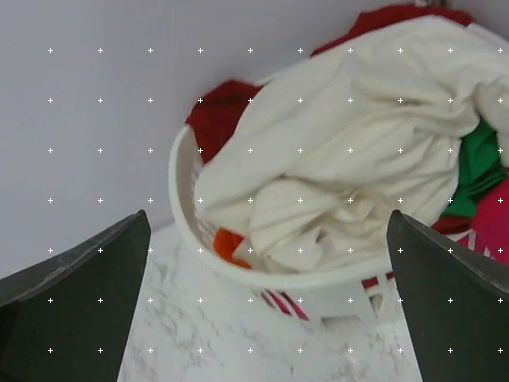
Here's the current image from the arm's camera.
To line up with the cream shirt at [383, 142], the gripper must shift right.
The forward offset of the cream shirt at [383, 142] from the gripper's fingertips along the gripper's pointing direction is 14.0cm.
